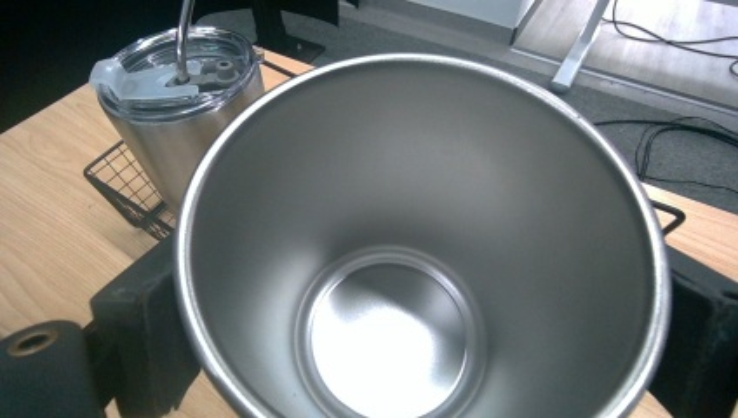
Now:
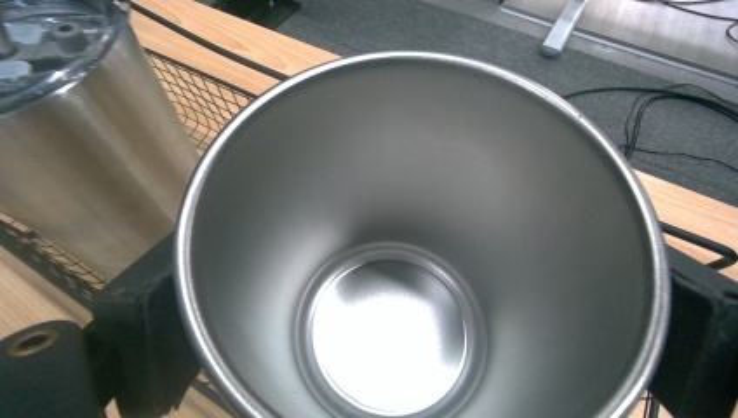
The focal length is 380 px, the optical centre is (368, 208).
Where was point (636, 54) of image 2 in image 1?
[642, 89]
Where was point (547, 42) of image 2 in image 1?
[556, 79]
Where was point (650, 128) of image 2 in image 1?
[659, 157]
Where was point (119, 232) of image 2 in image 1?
hidden
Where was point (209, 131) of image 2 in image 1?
hidden
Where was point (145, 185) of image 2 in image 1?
hidden
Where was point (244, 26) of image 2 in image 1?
[295, 66]
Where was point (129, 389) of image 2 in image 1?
on the gripper
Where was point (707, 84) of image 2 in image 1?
[714, 116]
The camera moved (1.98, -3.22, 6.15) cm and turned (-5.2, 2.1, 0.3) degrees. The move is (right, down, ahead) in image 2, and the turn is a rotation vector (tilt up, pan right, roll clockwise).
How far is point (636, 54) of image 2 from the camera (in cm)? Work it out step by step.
Same point in image 1: (642, 89)
Lens distortion: small
Without the rotation = (642, 89) rotated by (5.2, -2.1, -0.3) degrees = (629, 52)
Shift in x = 629 − 636 = -7 px, too small to triangulate
Estimated depth ≈ 139.6 cm
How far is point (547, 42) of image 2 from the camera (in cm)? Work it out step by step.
Same point in image 1: (556, 79)
Lens distortion: small
Without the rotation = (556, 79) rotated by (5.2, -2.1, -0.3) degrees = (545, 41)
Shift in x = 545 − 547 = -2 px, too small to triangulate
Estimated depth ≈ 137.0 cm
